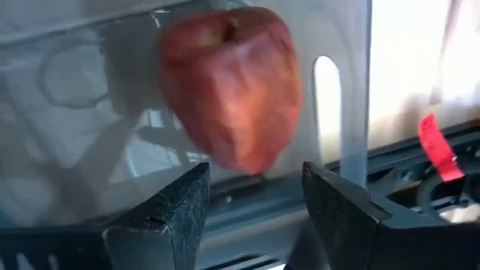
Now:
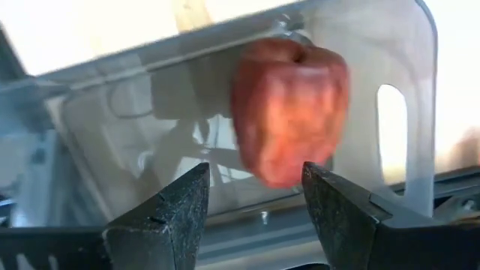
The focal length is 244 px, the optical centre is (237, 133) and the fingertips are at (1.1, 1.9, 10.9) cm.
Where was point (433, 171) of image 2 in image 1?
[366, 147]
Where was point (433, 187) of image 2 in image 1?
[366, 163]
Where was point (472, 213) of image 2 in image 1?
[410, 183]
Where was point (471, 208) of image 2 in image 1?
[409, 178]
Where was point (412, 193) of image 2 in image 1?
[346, 171]
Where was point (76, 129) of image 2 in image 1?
out of view
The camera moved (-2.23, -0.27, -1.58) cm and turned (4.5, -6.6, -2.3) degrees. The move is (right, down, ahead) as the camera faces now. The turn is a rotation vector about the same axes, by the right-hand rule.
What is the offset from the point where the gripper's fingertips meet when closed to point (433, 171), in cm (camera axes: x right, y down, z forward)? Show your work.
Match in image 1: (366, 147)
Lens distortion: too large to triangulate
Estimated depth ≈ 18.3 cm
Right of the camera ≈ 14.9 cm
Down from the camera ≈ 2.9 cm
From the fingertips = (right, down, depth) - fingertips = (14.9, 2.9, 18.3) - (1.1, 1.9, 10.9) = (13.8, 1.0, 7.4) cm
Between the fingers? no
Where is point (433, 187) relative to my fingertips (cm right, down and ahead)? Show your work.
Match in image 1: (366, 163)
Lens distortion: too large to triangulate
Estimated depth ≈ 17.9 cm
Right of the camera ≈ 14.6 cm
Down from the camera ≈ 4.0 cm
From the fingertips = (right, down, depth) - fingertips = (14.6, 4.0, 17.9) - (1.1, 1.9, 10.9) = (13.5, 2.1, 7.0) cm
Between the fingers? no
